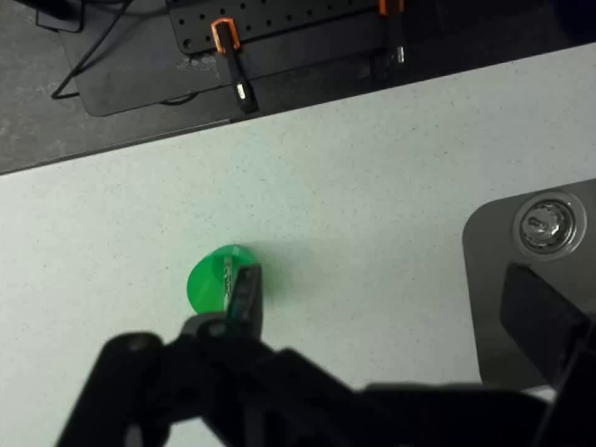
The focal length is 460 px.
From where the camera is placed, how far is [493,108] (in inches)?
20.13

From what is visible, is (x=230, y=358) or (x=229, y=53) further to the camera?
(x=229, y=53)

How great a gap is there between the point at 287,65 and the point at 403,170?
19.7 cm

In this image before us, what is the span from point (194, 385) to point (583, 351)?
3.55 inches

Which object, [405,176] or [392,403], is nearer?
[392,403]

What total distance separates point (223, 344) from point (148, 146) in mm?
440

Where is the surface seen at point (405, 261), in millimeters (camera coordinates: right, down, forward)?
(129, 45, 549)

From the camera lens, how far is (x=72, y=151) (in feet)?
4.560

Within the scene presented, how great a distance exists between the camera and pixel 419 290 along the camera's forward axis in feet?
1.832

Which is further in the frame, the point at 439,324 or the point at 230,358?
the point at 439,324

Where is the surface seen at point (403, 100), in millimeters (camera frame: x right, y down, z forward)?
(117, -136, 506)

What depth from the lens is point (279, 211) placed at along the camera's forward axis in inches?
20.86

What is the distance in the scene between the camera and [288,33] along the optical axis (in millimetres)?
560

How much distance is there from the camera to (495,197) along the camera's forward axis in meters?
0.535

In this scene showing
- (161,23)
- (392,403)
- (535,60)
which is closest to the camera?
(392,403)

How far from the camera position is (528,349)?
143 millimetres

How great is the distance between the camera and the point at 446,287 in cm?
55.9

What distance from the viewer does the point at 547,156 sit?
20.74 inches

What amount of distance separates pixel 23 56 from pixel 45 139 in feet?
0.792

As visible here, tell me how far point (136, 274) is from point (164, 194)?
105 mm

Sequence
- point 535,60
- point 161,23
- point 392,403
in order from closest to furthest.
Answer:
point 392,403
point 535,60
point 161,23

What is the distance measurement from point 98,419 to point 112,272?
1.612ft

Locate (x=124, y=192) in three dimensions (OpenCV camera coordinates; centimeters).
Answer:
(-19.9, -3.5, 51.9)
